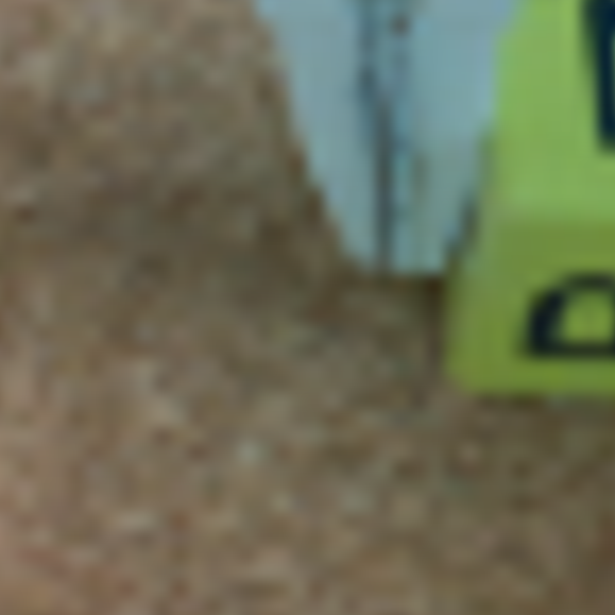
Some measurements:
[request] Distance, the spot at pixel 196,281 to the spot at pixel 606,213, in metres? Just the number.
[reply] 0.047
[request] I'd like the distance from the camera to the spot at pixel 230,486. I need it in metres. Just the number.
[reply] 0.179
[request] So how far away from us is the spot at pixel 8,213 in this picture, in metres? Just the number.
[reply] 0.195
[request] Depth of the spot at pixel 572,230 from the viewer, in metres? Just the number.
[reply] 0.170
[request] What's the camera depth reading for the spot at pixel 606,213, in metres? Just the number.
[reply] 0.167
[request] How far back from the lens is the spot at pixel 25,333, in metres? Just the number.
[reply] 0.188
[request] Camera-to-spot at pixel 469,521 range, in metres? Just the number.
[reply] 0.178
